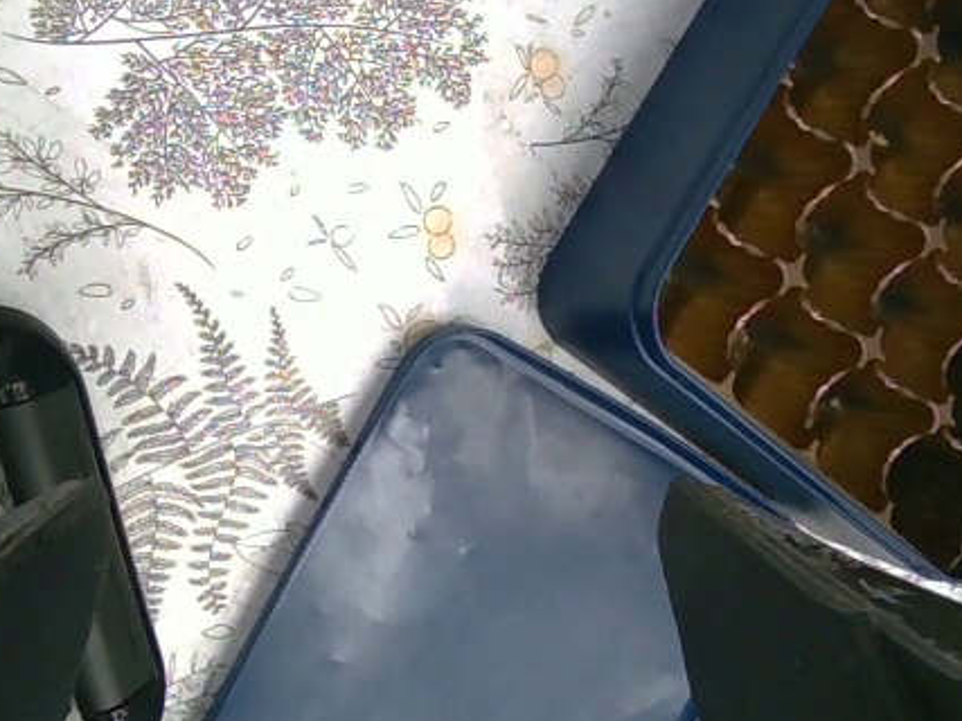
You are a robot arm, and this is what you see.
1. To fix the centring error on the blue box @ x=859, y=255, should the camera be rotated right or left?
right
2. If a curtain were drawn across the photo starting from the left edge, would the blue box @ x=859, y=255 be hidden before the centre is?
no
